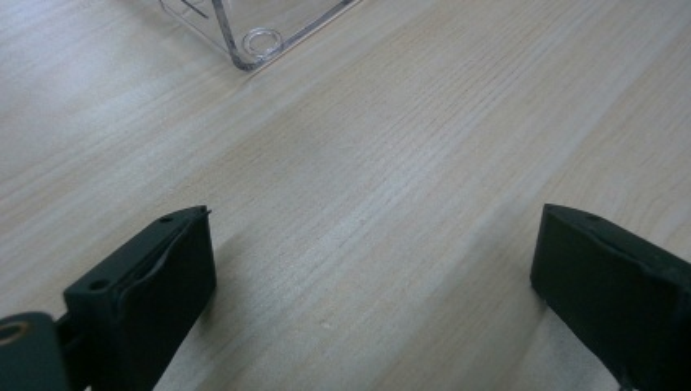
### How do the point at column 51, row 96 and the point at column 136, row 250 compare, which is closer to the camera?
point at column 136, row 250

### How far does the camera sit from the point at column 240, row 88 in meters?
0.137

### Kindly provide the distance between the point at column 240, row 88 and the point at column 494, row 113. [meters]
0.098

### i need the depth for the point at column 189, row 93
[meters]
0.136

### What's the range from the camera to the point at column 657, row 54 in meters?
0.149

### Work out how far the point at column 494, row 113 is from the camera's viewpoint. [meters]
0.134

